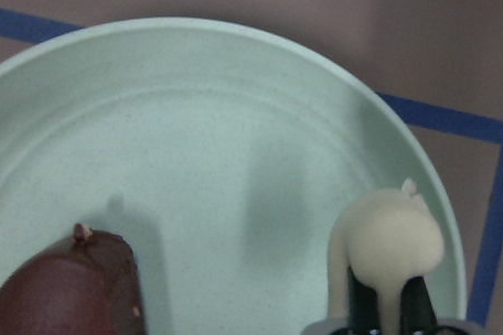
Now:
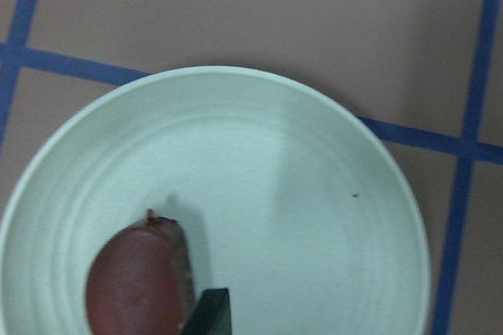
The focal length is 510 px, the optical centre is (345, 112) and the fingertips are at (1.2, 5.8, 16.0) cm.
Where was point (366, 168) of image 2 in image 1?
[387, 162]
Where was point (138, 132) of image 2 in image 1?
[66, 112]
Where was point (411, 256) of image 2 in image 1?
[445, 283]
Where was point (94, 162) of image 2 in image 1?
[1, 154]
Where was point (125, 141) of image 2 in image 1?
[47, 124]
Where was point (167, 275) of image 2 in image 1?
[100, 323]
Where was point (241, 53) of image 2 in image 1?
[215, 1]
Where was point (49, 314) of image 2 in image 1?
out of view
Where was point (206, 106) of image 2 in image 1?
[165, 75]
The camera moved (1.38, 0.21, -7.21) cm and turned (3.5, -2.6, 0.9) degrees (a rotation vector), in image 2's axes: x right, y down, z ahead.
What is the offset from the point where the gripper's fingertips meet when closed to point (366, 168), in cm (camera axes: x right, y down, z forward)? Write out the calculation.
In image 1: (387, 162)
Lens distortion: small
Corrected for the turn = (387, 162) rotated by (-3.5, 2.6, -0.9) degrees = (412, 193)
Disparity in x = 412 − 366 = 46 px
Pixels from centre = 412 − 345 = 67 px
Depth = (focal length × move right − pixels from centre × move ahead) ÷ disparity = (510 × 1.38 − 67 × (-7.21)) ÷ 46 = (703.8 − (-483.07)) ÷ 46 = 1186.87 ÷ 46 = 25.8 cm
Right of the camera = (x − centre x) × depth ÷ focal length = (366 − 345) × 25.8 ÷ 510 = 1.1 cm
Down from the camera = (y − centre y) × depth ÷ focal length = (168 − 112) × 25.8 ÷ 510 = 2.8 cm
Offset = (right, down, depth) − fingertips = (1.1, 2.8, 25.8) − (1.2, 5.8, 16.0) = (-0.1, -3.0, 9.8) cm
If I closed now, would that point be between the fingertips? no
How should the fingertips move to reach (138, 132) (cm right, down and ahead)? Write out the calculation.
In image 1: (66, 112)
Lens distortion: small
Corrected for the turn = (66, 112) rotated by (-3.5, 2.6, -0.9) degrees = (95, 147)
Disparity in x = 95 − 138 = -43 px
Pixels from centre = 95 − 345 = -250 px
Depth = (focal length × move right − pixels from centre × move ahead) ÷ disparity = (510 × 1.38 − (-250) × (-7.21)) ÷ (-43) = (703.8 − 1802.5) ÷ (-43) = -1098.7 ÷ (-43) = 25.6 cm
Right of the camera = (x − centre x) × depth ÷ focal length = (138 − 345) × 25.6 ÷ 510 = -10.4 cm
Down from the camera = (y − centre y) × depth ÷ focal length = (132 − 112) × 25.6 ÷ 510 = 1.0 cm
Offset = (right, down, depth) − fingertips = (-10.4, 1.0, 25.6) − (1.2, 5.8, 16.0) = (-11.6, -4.8, 9.6) cm
If I closed now, would that point be between the fingertips? no
